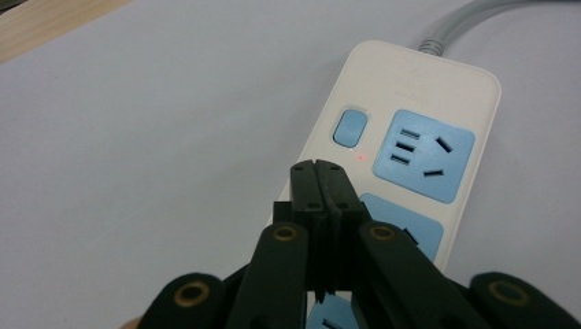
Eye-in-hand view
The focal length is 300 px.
[request] Camera distance of the strip seen at (411, 88)? Answer in cm. Number only.
[reply] 13.6
[request] how far away is the spot at pixel (34, 209) from the camera in this shot
Answer in cm. Number only.
[reply] 18.1
[request] Using depth, how far is the spot at pixel (344, 274) from the strip seen at (411, 88)? Answer in cm. Number only.
[reply] 9.5
[request] Not the pixel distance, the real one: how far is the spot at pixel (529, 18) from the spot at pixel (373, 285)? Answer in cm. Number only.
[reply] 19.6
[request] is the spot at pixel (529, 18) closer than 40 cm to the camera
[reply] Yes.
[request] If you measured from the camera, would the spot at pixel (355, 246) or the spot at pixel (161, 91) be closer?
[reply] spot at pixel (355, 246)
[request] Depth to the spot at pixel (555, 59), please. Answer in cm. Number only.
[reply] 16.1
